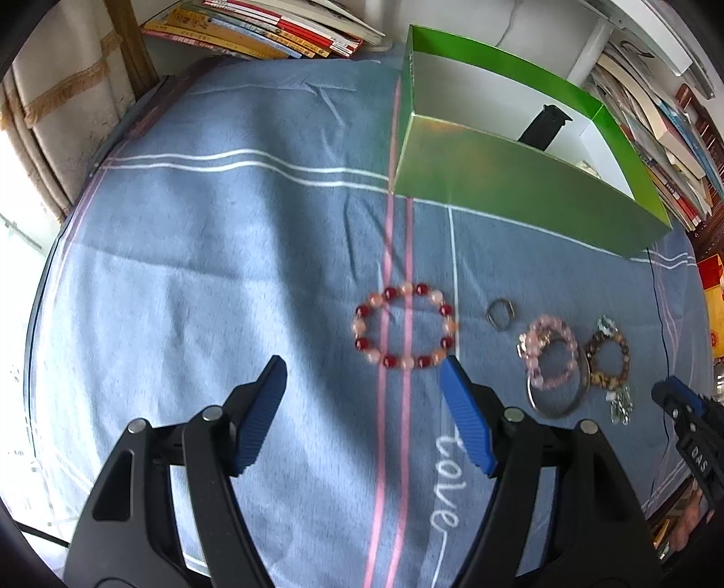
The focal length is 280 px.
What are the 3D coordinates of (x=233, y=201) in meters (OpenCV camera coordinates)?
(-0.094, -0.063, 0.182)

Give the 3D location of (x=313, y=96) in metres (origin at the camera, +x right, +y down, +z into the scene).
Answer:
(-0.050, -0.197, 0.234)

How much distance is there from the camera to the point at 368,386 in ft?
0.492

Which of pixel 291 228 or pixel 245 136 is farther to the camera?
pixel 245 136

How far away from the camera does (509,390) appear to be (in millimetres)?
152

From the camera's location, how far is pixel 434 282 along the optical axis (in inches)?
6.87

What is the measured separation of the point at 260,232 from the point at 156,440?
143 mm

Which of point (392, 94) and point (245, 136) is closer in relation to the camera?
point (245, 136)

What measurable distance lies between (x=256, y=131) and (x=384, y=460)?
0.888 feet

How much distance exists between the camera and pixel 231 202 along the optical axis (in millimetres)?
182

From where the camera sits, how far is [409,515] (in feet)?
0.399

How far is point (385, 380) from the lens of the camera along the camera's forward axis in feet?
0.498

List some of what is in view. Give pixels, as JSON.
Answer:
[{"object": "small metal ring", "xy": [500, 312]}, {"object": "pale pink bead bracelet", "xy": [550, 353]}, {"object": "metal bangle", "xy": [559, 398]}]

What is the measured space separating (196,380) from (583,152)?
47.8 cm

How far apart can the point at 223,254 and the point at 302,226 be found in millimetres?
58

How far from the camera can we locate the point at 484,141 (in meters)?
0.132

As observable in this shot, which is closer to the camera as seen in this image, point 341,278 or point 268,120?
point 341,278

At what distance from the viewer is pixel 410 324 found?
0.539ft
